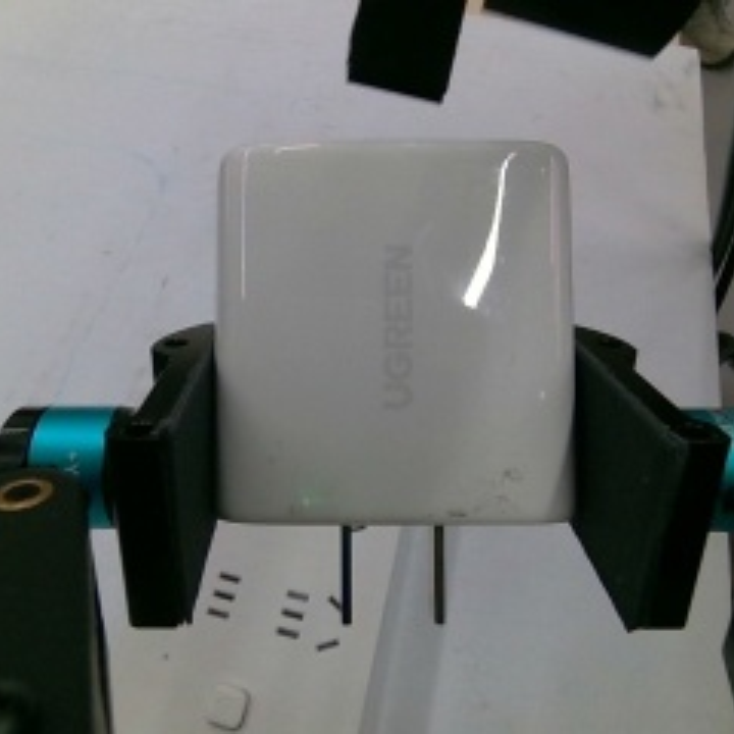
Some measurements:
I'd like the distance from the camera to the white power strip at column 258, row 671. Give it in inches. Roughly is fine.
Roughly 9 inches
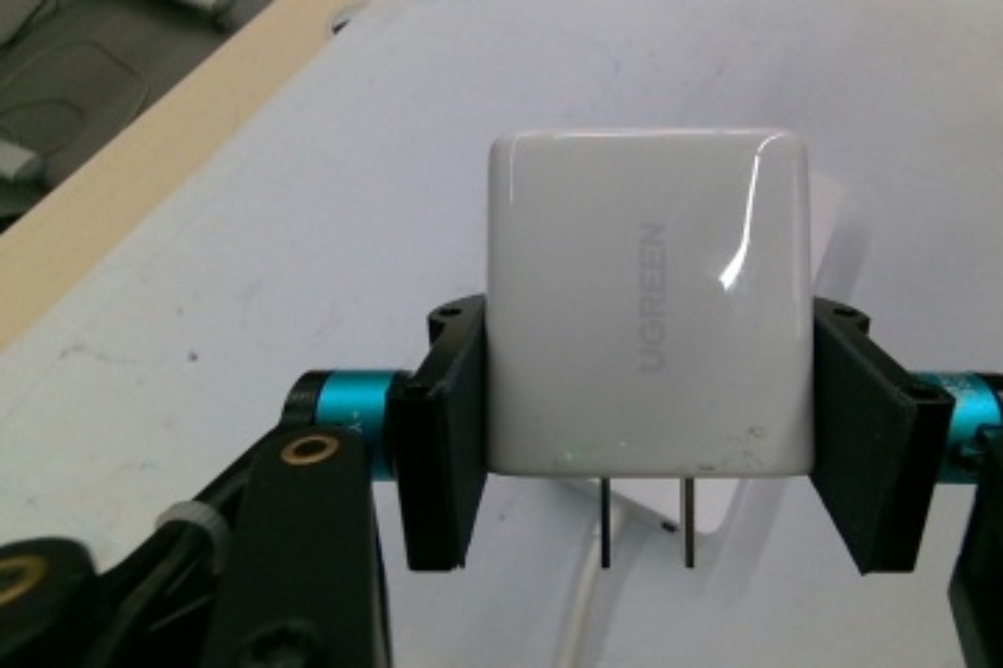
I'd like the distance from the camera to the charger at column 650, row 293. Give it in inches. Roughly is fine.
Roughly 4 inches
